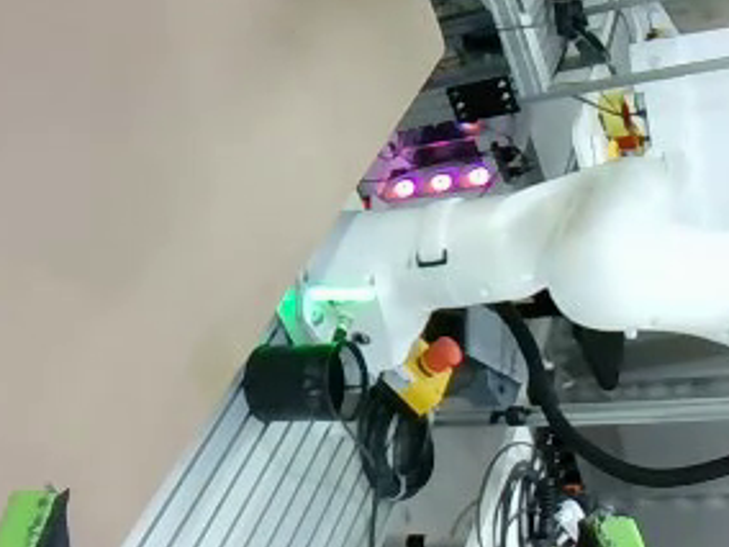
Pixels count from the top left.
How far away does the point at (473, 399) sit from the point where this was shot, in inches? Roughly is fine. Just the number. 52
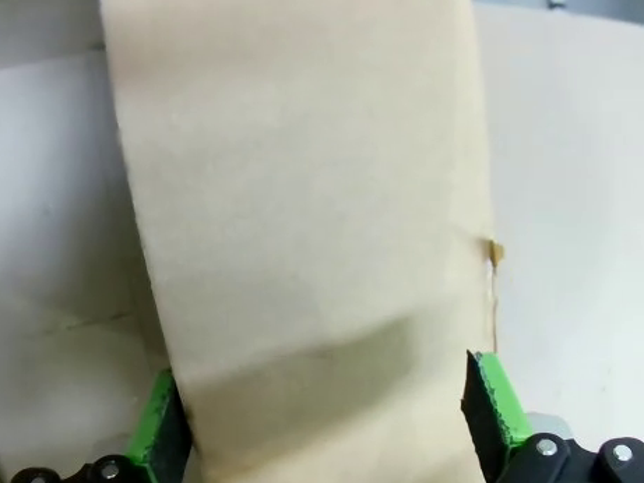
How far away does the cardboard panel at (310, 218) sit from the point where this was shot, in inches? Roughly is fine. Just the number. 6
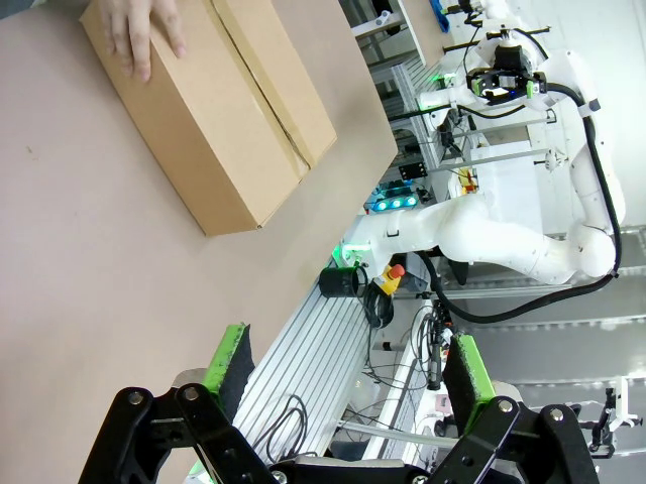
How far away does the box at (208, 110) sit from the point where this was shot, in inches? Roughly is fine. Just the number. 15
